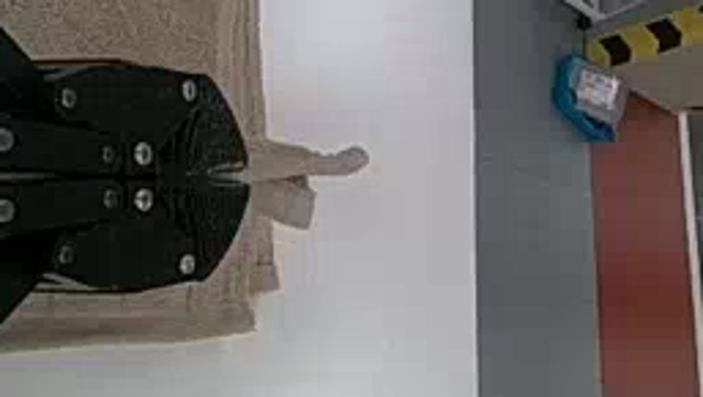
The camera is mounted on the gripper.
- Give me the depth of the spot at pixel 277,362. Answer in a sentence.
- The camera is 0.33m from the spot at pixel 277,362.
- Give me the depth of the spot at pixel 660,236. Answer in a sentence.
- The camera is 2.36m from the spot at pixel 660,236.
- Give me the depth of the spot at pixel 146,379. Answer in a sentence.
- The camera is 0.29m from the spot at pixel 146,379.
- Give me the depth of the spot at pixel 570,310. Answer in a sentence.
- The camera is 1.87m from the spot at pixel 570,310.
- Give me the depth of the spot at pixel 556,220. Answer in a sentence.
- The camera is 1.89m from the spot at pixel 556,220.
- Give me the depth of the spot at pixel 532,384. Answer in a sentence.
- The camera is 1.70m from the spot at pixel 532,384.
